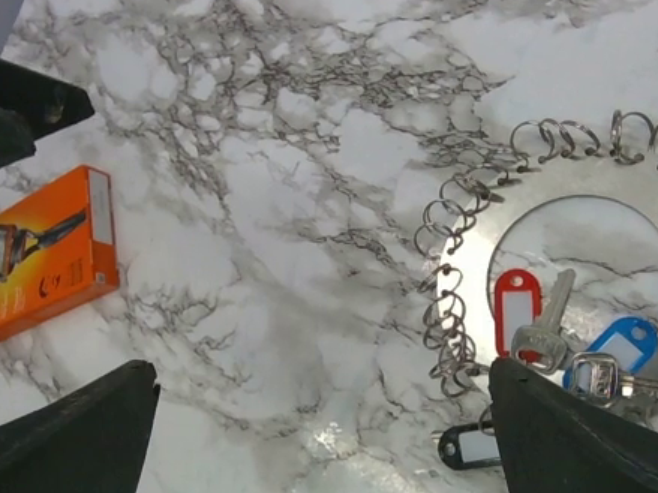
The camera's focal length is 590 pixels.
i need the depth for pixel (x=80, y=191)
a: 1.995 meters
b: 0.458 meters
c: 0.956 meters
b
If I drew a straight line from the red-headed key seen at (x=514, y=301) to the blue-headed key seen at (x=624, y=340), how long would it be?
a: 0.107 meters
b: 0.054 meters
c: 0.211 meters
b
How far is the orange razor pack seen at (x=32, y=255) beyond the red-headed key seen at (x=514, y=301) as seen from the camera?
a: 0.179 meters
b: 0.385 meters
a
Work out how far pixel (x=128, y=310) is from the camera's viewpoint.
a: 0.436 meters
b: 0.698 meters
a
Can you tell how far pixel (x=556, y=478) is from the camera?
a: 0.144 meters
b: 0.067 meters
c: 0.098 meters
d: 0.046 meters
c
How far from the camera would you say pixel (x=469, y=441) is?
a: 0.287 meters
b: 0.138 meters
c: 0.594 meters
a
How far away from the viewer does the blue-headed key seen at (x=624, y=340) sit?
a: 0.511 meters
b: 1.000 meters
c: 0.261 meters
c
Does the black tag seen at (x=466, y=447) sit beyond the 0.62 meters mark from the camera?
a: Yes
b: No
b
